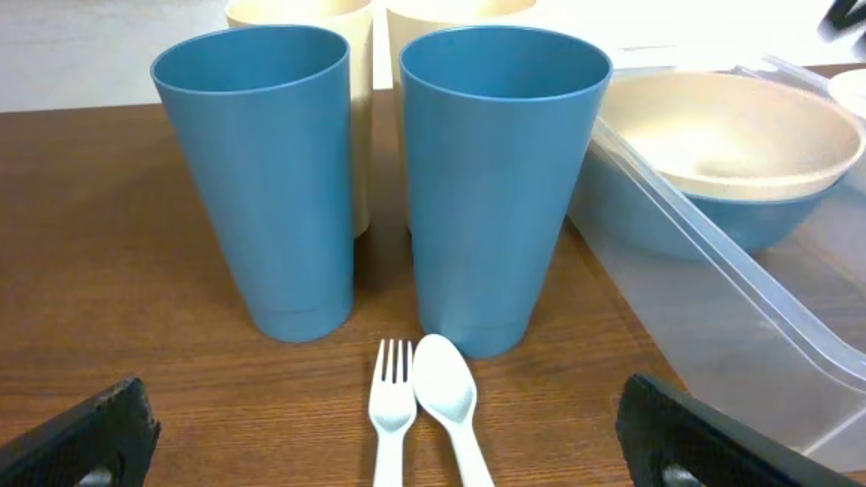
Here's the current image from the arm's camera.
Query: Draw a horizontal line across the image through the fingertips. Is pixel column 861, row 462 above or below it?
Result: below
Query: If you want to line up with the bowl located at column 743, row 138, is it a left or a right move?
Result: right
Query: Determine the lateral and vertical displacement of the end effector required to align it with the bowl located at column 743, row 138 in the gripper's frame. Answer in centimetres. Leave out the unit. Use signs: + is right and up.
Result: 28.1, -3.1
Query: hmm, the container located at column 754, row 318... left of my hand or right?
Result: right
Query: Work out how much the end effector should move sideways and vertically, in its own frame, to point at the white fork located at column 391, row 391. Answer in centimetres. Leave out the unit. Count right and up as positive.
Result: 0.1, -12.5
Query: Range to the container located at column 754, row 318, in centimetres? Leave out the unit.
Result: 20.6
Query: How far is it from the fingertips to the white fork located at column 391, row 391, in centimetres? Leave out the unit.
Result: 18.0
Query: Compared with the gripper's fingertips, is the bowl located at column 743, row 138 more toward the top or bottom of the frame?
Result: top
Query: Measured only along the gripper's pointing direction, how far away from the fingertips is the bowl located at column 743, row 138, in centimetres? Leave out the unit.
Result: 30.8
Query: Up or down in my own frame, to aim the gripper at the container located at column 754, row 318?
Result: down
